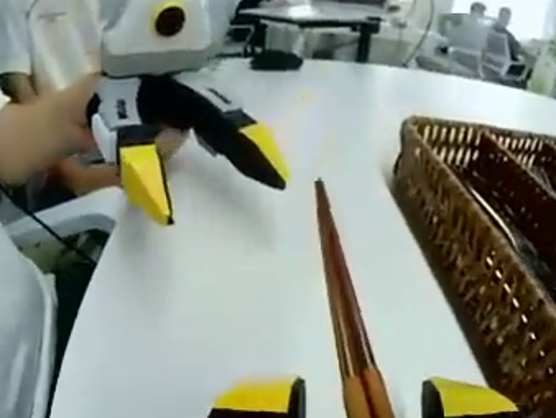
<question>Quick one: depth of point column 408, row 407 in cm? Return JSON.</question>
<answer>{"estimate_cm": 13.0}</answer>
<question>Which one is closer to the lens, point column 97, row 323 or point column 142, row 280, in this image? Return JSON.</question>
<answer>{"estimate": "point column 97, row 323"}</answer>
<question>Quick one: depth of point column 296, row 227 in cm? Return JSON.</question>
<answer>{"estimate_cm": 23.6}</answer>
